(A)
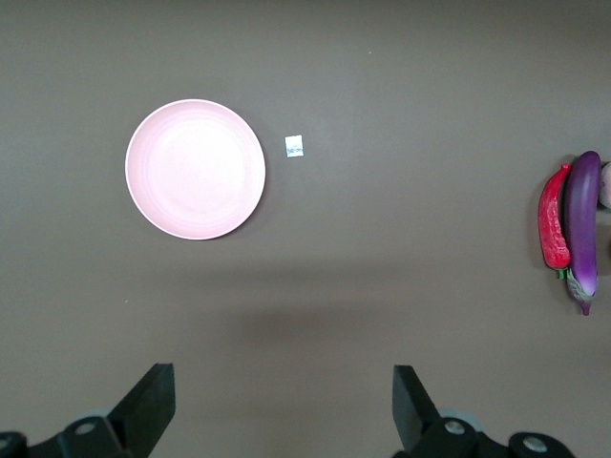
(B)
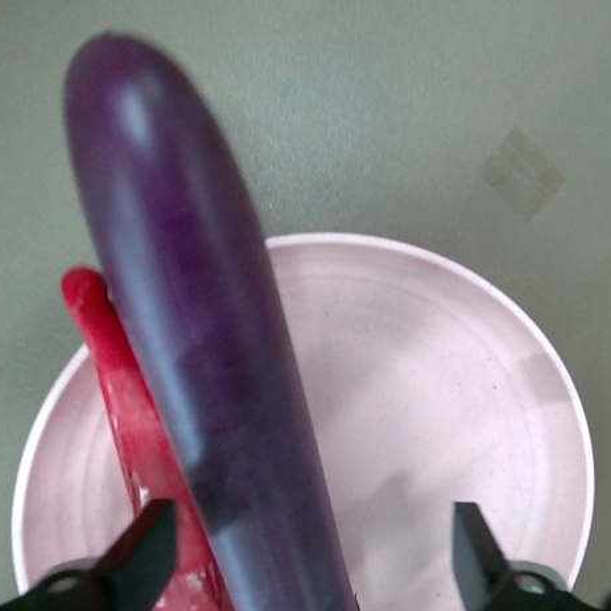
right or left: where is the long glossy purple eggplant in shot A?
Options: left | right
right
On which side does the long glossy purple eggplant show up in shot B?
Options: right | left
left
